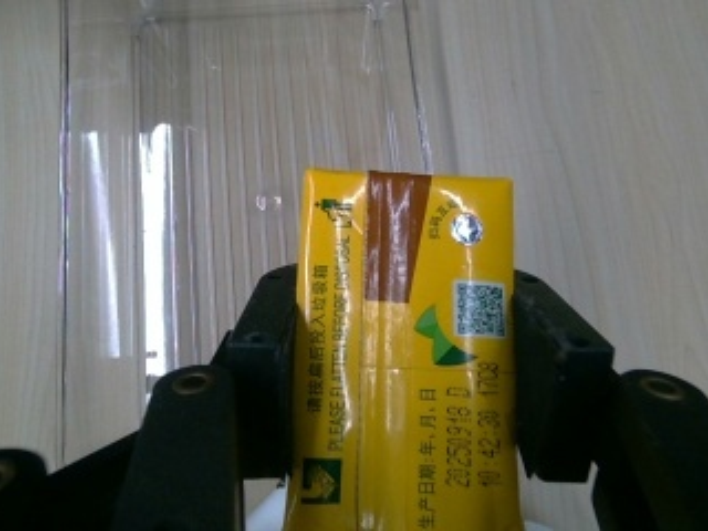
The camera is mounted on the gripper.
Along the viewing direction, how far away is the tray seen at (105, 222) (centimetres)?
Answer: The camera is 27.2 centimetres from the tray seen at (105, 222).
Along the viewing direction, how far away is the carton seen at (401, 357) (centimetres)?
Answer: The camera is 8.0 centimetres from the carton seen at (401, 357).
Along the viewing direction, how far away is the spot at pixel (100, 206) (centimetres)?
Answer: The camera is 27.3 centimetres from the spot at pixel (100, 206).
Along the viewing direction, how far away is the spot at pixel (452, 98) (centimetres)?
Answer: The camera is 29.7 centimetres from the spot at pixel (452, 98).
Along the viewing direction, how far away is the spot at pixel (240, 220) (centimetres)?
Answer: The camera is 27.6 centimetres from the spot at pixel (240, 220).
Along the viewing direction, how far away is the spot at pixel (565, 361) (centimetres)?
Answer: The camera is 6.7 centimetres from the spot at pixel (565, 361).
